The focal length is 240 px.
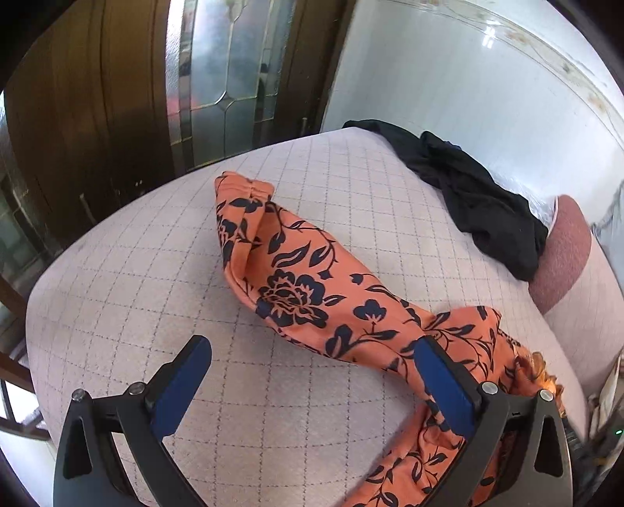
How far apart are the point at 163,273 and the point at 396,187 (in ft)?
1.236

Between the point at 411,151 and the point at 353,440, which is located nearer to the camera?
the point at 353,440

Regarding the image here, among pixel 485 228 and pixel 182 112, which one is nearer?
pixel 485 228

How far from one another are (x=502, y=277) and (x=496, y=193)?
15.1 cm

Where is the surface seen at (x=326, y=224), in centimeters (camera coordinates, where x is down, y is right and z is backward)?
(-5.6, 2.0, -30.4)

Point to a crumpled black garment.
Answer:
(468, 203)

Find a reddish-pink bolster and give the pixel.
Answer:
(562, 250)

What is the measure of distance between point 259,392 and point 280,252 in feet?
0.413

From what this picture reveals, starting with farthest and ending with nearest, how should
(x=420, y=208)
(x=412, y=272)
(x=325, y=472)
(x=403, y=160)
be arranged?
(x=403, y=160), (x=420, y=208), (x=412, y=272), (x=325, y=472)

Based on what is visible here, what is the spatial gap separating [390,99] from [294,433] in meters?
0.902

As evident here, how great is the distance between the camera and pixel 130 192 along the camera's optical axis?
51.3 centimetres

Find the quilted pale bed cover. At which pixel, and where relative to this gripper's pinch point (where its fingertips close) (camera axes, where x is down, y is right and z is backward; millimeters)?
[156,273], offset (-29, -162, -84)

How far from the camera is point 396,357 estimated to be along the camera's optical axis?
0.166 m

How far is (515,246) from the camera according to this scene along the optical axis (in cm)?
29.0

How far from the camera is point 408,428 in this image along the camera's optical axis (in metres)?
0.167

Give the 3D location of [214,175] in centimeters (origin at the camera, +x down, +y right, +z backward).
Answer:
(-14.1, -14.7, -32.4)

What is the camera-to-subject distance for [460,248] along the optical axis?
13.26 inches

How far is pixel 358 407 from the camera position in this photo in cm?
18.4

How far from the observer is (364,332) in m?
0.180

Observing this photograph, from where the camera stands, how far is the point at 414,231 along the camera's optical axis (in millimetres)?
333
